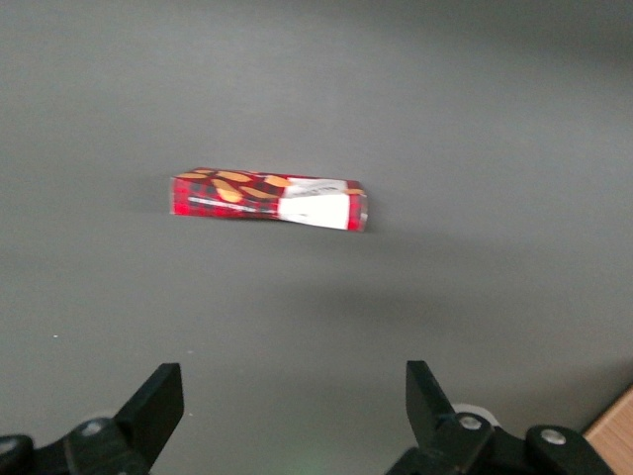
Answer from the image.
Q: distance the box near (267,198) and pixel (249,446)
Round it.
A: 0.44 m.
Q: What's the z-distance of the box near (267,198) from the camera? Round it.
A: 0.43 m.
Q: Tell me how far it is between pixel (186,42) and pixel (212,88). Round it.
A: 0.06 m.
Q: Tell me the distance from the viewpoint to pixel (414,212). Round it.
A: 0.52 m.
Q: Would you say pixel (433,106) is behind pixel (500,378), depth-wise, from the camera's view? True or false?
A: False.
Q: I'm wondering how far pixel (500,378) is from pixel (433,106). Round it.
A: 0.42 m.
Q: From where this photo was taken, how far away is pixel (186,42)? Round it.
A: 0.47 m.
